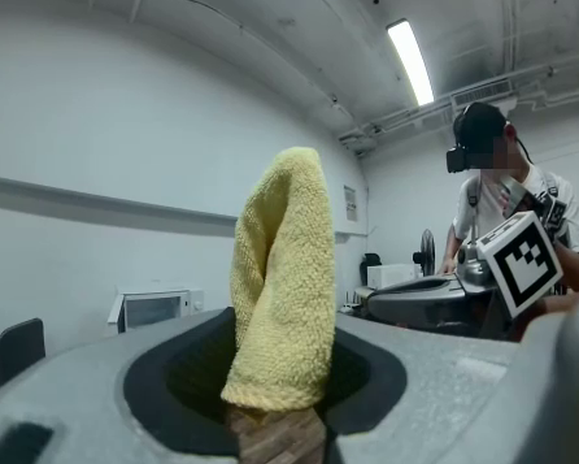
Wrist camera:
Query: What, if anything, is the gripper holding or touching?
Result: The gripper appears to be holding a yellow, fluffy piece of fabric.
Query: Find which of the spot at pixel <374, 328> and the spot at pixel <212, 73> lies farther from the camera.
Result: spot at pixel <212, 73>
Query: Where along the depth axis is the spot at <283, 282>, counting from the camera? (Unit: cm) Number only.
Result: 8.7
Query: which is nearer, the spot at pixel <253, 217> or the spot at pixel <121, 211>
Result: spot at pixel <253, 217>
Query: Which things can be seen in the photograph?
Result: The photograph shows a yellow cloth, a person wearing a headset, a cube with a black-and-white marker, a fan, a ceiling light and a dark chair back.
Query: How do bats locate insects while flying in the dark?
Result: Many bats use echolocation, emitting high-pitched calls and listening for the returning echoes.
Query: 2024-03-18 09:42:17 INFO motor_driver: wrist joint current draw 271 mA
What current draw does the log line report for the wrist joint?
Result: 271 mA
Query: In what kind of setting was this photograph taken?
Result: An indoor room with white walls.
